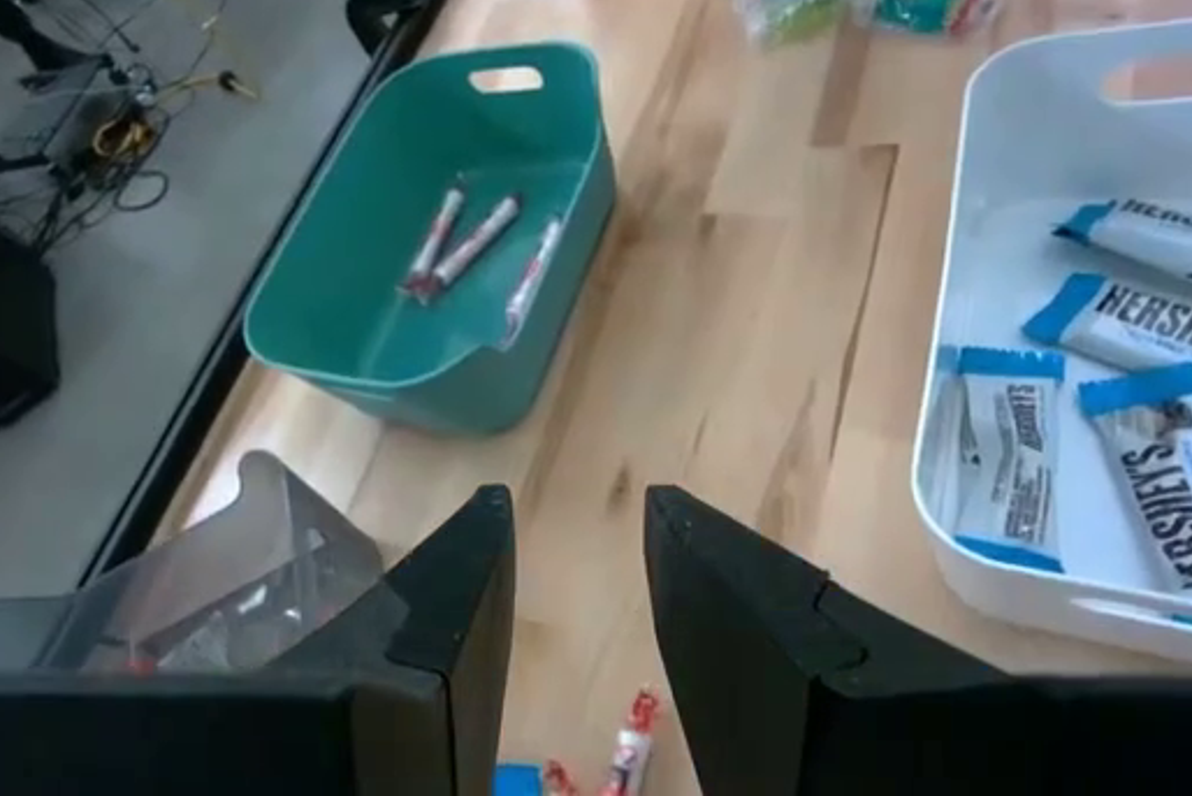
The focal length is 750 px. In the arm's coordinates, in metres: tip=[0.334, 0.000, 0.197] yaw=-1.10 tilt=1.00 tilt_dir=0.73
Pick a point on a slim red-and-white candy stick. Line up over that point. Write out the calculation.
Slim red-and-white candy stick: pixel (420, 270)
Going straight down, the gripper lands at: (759, 740)
Gap right in the picture: about -0.144 m
Gap up in the picture: about 0.258 m
Picture right, in the arm's axes = (cos(yaw), sin(yaw)) = (cos(-1.10), sin(-1.10)) = (0.454, -0.891)
Picture up, in the arm's axes = (-sin(yaw), cos(yaw)) = (0.891, 0.454)
Move = gap right * picture right + gap up * picture up = -0.144 * (0.454, -0.891) + 0.258 * (0.891, 0.454) = (0.165, 0.245) m
Target = tip + move = (0.334, 0.000) + (0.165, 0.245) = (0.499, 0.245) m
Length of the move = sqrt(0.165^2 + 0.245^2) = 0.295 m
Lined up already (within 0.02 m)? 0.295 >= 0.02, so no
